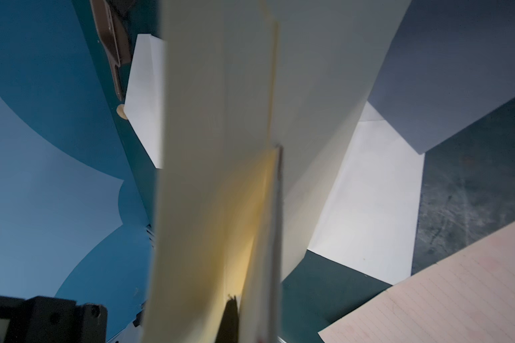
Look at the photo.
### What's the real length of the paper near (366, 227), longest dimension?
0.113 meters

